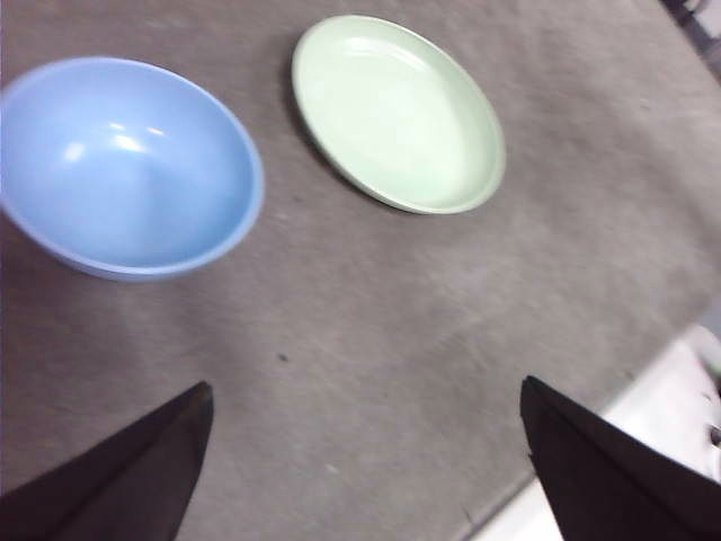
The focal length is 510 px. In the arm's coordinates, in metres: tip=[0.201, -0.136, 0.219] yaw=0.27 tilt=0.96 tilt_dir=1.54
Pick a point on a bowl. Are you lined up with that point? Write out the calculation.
Bowl: pixel (122, 163)
Spot straight below the gripper: (230, 499)
Gap right in the picture ≈ -0.098 m
Gap up in the picture ≈ 0.187 m
Picture right, in the arm's axes = (cos(yaw), sin(yaw)) = (cos(0.27), sin(0.27)) = (0.964, 0.267)
Picture up, in the arm's axes = (-sin(yaw), cos(yaw)) = (-0.267, 0.964)
Move = gap right * picture right + gap up * picture up = -0.098 * (0.964, 0.267) + 0.187 * (-0.267, 0.964) = (-0.144, 0.154) m
Target = tip + move = (0.201, -0.136) + (-0.144, 0.154) = (0.057, 0.018) m
Length of the move = sqrt((-0.144)^2 + 0.154^2) = 0.211 m
Lined up (within 0.02 m)? 0.211 >= 0.02, so no
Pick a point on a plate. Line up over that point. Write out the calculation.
Plate: pixel (397, 109)
Spot straight below the gripper: (230, 499)
Gap right in the picture ≈ 0.100 m
Gap up in the picture ≈ 0.326 m
Picture right, in the arm's axes = (cos(yaw), sin(yaw)) = (cos(0.27), sin(0.27)) = (0.964, 0.267)
Picture up, in the arm's axes = (-sin(yaw), cos(yaw)) = (-0.267, 0.964)
Move = gap right * picture right + gap up * picture up = 0.100 * (0.964, 0.267) + 0.326 * (-0.267, 0.964) = (0.009, 0.341) m
Target = tip + move = (0.201, -0.136) + (0.009, 0.341) = (0.210, 0.205) m
Length of the move = sqrt(0.009^2 + 0.341^2) = 0.341 m
Lined up already (within 0.02 m)? 0.341 >= 0.02, so no
